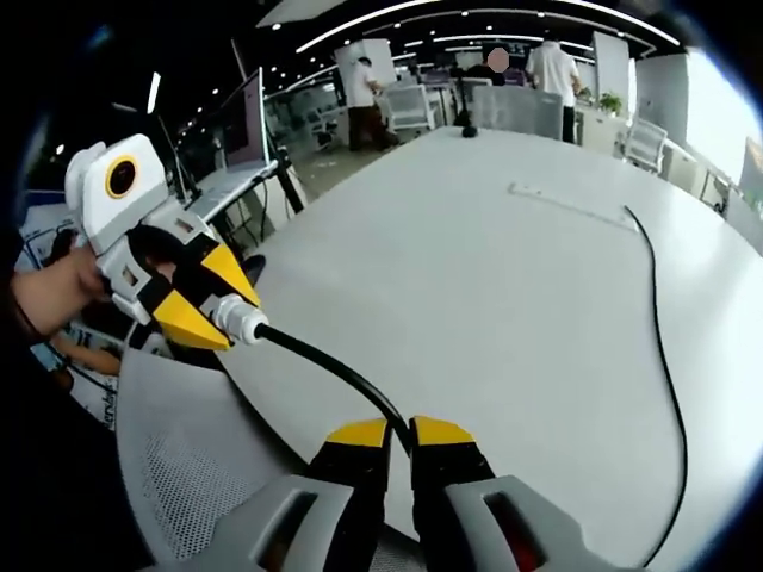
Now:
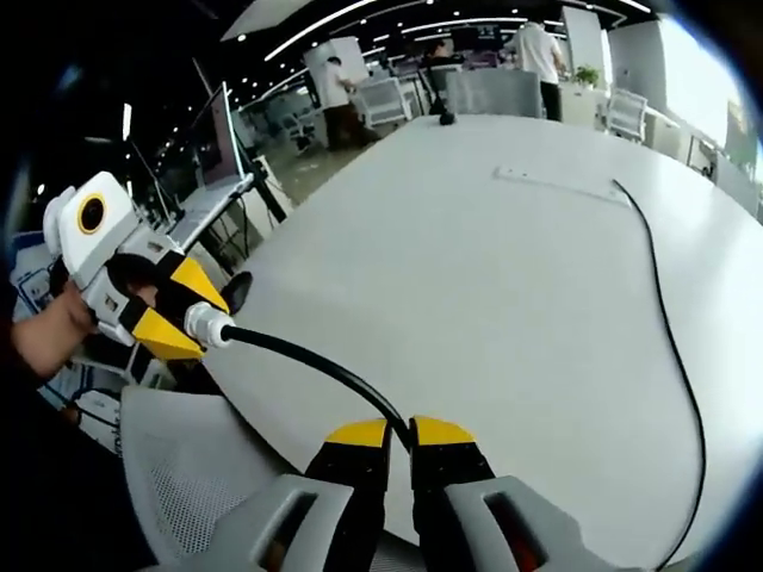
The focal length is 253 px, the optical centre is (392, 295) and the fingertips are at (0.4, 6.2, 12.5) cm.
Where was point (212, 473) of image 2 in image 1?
[210, 454]
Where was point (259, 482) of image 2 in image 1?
[258, 466]
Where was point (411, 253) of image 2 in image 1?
[423, 254]
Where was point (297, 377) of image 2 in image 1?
[303, 371]
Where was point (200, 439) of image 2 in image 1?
[200, 412]
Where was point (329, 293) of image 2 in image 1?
[341, 285]
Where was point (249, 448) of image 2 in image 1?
[248, 426]
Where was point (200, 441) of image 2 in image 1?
[200, 414]
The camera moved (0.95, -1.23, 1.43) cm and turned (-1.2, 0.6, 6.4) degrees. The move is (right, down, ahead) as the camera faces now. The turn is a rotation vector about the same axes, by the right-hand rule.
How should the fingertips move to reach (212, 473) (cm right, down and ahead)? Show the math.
Match in image 1: (210, 454)
Lens distortion: too large to triangulate
Depth ≈ 16.7 cm
Right of the camera ≈ -19.3 cm
Down from the camera ≈ 19.2 cm
From the fingertips = (right, down, depth) - fingertips = (-19.3, 19.2, 16.7) - (0.4, 6.2, 12.5) = (-19.7, 13.0, 4.2) cm
Is that point where the fingertips would close? no
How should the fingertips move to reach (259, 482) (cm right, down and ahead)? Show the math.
Match in image 1: (258, 466)
Lens distortion: too large to triangulate
Depth ≈ 19.5 cm
Right of the camera ≈ -14.8 cm
Down from the camera ≈ 20.8 cm
From the fingertips = (right, down, depth) - fingertips = (-14.8, 20.8, 19.5) - (0.4, 6.2, 12.5) = (-15.2, 14.6, 7.0) cm
Is that point where the fingertips would close? no
